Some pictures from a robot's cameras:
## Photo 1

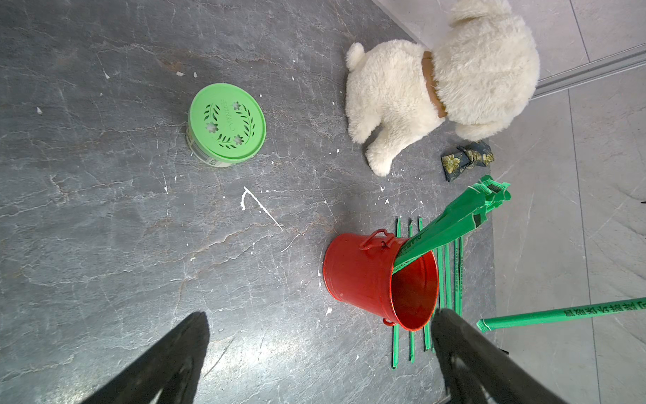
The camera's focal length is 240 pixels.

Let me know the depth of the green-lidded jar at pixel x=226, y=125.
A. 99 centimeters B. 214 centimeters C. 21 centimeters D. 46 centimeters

C

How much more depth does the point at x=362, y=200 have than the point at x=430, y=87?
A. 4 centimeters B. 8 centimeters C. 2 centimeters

B

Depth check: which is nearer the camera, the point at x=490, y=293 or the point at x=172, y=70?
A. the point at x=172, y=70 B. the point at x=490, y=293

A

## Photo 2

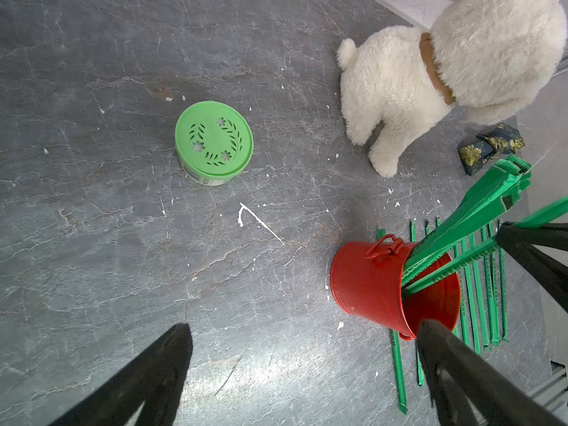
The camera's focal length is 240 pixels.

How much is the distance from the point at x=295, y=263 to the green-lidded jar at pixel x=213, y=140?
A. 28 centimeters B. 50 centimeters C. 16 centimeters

C

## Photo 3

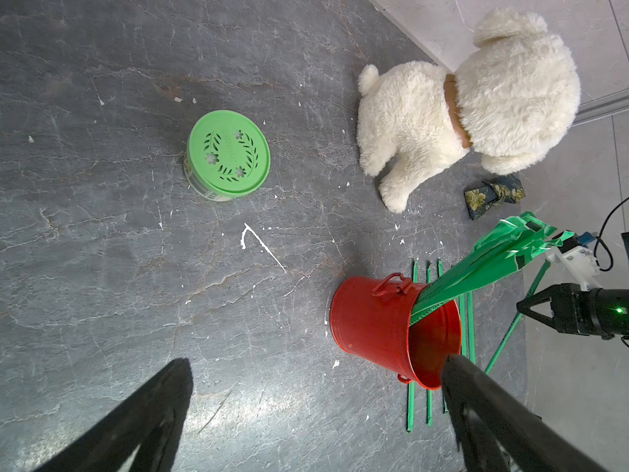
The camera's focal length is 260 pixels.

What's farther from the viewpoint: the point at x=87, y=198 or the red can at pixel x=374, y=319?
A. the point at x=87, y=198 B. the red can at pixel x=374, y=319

B

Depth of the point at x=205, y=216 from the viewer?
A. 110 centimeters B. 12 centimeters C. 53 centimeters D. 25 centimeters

D

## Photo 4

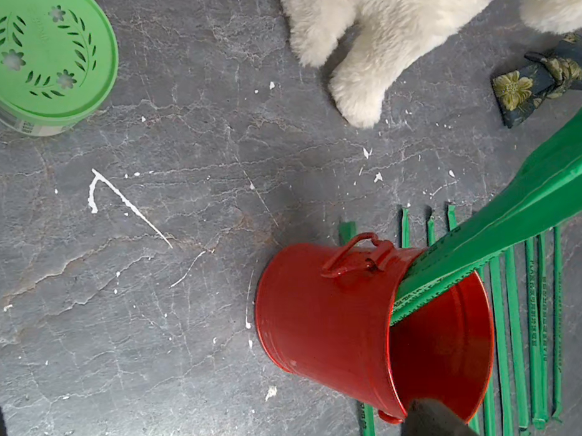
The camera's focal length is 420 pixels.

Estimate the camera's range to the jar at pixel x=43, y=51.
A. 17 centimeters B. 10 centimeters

A

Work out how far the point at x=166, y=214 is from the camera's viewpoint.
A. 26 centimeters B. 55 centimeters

A

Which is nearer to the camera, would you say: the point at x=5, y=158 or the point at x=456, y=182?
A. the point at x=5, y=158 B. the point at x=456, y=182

A

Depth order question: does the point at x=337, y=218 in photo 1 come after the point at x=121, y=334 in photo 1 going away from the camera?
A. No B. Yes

B

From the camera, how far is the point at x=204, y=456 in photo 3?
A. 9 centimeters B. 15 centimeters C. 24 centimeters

C

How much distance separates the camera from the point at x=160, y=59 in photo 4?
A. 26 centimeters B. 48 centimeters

A

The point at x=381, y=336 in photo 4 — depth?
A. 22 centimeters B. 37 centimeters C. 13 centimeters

A

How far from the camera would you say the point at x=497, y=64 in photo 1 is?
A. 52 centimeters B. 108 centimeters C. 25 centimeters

C

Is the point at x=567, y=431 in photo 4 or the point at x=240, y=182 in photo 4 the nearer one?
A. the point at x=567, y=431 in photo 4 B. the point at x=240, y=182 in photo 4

B

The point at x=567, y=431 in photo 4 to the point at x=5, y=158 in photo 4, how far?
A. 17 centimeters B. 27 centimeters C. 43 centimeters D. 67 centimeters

D

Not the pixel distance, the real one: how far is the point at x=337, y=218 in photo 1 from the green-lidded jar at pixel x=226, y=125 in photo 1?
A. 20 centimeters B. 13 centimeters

A

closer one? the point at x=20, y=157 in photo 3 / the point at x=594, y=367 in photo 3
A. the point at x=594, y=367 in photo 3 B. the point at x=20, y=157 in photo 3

B

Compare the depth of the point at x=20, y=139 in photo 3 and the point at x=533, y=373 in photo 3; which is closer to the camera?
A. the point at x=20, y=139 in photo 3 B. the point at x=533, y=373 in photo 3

A

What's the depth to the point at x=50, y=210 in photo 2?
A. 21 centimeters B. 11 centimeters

A

